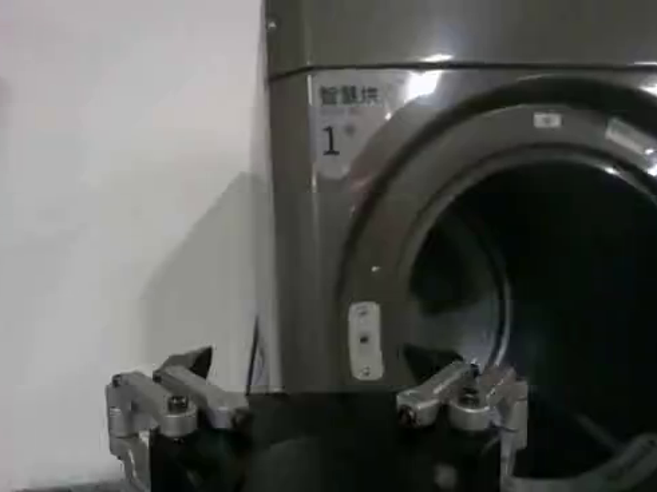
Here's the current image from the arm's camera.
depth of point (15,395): 98.8 centimetres
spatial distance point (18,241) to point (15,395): 37.4 centimetres
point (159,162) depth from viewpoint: 113.8 centimetres
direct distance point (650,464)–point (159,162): 112.3 centimetres
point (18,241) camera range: 103.9 centimetres
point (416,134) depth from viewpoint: 50.0 centimetres
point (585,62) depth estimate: 53.9 centimetres
